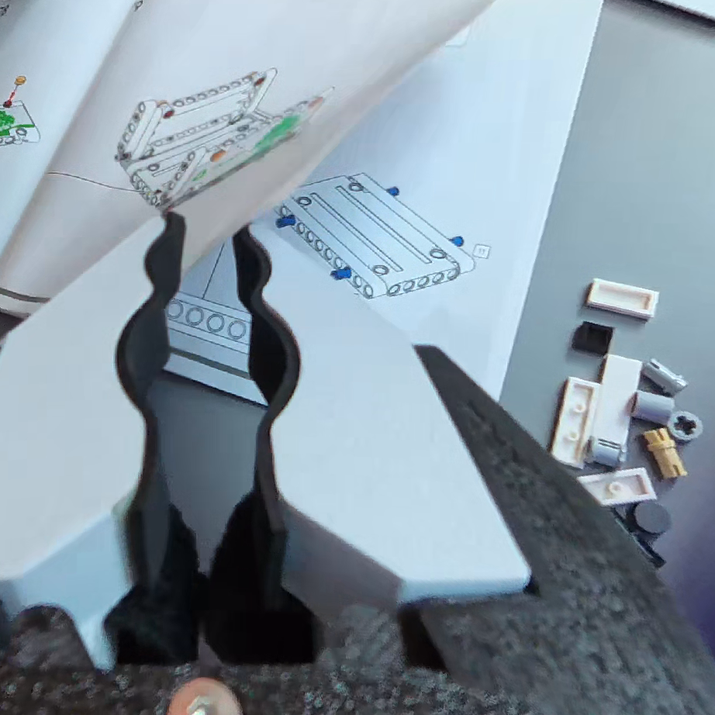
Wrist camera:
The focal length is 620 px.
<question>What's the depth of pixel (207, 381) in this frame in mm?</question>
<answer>208 millimeters.</answer>
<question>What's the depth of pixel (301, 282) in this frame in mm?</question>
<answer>109 millimeters.</answer>
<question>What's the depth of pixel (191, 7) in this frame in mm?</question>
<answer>237 millimeters.</answer>
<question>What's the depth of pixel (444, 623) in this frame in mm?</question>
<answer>67 millimeters.</answer>
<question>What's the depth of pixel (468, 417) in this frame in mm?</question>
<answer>89 millimeters.</answer>
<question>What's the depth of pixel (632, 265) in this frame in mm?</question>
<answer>205 millimeters.</answer>
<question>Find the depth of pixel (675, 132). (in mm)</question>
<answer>214 millimeters.</answer>
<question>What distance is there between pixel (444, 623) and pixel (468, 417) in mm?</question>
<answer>29 millimeters.</answer>
